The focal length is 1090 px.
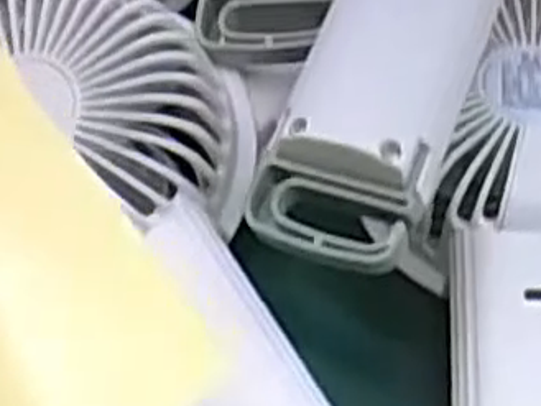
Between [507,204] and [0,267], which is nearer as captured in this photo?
[0,267]

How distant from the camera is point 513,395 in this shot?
24.2cm

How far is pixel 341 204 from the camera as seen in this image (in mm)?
251

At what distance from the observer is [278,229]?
0.828 feet

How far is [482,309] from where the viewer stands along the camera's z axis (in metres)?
0.255

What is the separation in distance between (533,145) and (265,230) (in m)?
0.069

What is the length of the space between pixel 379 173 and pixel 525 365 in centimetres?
5.5

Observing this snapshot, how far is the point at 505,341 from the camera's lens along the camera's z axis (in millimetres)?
248

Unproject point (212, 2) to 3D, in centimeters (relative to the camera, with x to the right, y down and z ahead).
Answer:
(-1.5, -5.3, 29.0)

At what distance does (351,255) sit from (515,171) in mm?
48

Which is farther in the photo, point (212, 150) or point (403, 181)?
point (212, 150)

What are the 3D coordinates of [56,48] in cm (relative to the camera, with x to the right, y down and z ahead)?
(-4.9, -3.5, 25.4)

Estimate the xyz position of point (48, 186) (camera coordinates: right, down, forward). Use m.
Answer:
(-0.033, -0.003, 0.168)

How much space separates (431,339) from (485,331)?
0.039 m

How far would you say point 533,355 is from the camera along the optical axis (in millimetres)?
246

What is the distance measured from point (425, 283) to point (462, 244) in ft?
0.068

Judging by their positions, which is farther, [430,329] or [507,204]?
[430,329]

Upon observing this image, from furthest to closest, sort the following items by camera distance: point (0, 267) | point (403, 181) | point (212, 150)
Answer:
point (212, 150) > point (403, 181) > point (0, 267)

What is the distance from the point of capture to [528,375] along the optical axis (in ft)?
0.800

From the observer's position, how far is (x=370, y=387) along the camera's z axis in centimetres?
29.3

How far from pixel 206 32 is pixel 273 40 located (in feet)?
0.058

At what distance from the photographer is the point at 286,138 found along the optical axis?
25.2 centimetres

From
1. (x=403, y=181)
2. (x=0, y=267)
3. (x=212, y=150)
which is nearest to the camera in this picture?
(x=0, y=267)
